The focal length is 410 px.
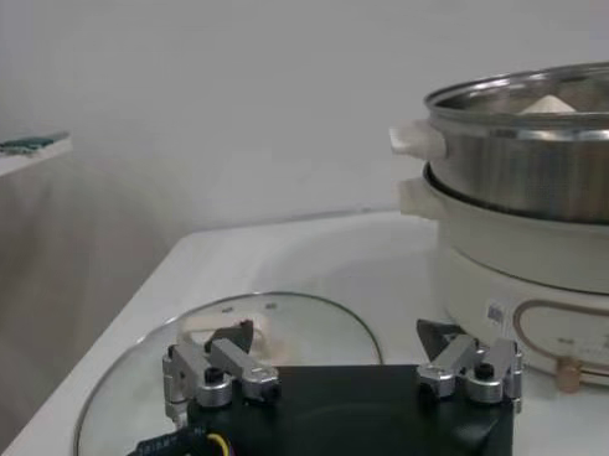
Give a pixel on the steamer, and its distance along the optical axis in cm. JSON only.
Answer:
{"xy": [584, 161], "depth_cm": 25.4}

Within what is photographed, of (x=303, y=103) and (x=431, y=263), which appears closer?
(x=431, y=263)

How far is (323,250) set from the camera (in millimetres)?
615

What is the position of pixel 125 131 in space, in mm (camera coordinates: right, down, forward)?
(-311, -167, 718)

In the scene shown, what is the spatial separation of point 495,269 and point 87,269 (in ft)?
2.572

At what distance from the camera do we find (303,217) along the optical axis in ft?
2.459

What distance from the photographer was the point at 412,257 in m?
0.555

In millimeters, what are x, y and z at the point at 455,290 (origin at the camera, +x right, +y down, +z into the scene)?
(141, 58, 378)

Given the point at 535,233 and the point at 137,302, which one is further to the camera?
the point at 137,302

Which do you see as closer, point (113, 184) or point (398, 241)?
point (398, 241)

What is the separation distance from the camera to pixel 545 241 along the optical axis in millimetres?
287

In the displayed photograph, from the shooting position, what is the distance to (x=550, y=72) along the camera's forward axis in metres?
0.461

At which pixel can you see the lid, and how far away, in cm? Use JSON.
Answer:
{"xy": [311, 322], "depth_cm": 45.1}

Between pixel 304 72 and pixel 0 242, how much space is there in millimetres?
693

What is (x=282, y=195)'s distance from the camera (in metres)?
0.738

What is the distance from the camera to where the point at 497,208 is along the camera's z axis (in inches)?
12.04

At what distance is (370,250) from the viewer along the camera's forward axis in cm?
59.0

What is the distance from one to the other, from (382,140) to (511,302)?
16.37 inches

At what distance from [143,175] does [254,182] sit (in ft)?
0.673
